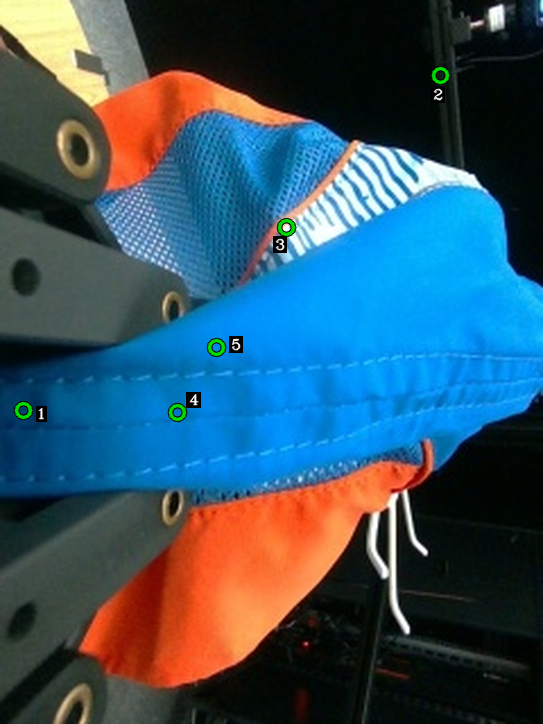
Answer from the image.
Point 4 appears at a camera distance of 7.1 cm.
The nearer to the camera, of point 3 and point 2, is point 3.
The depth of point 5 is 7.4 cm.
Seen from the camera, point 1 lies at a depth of 6.7 cm.
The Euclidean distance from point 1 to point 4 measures 2.1 cm.
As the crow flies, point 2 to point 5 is 120.2 cm.
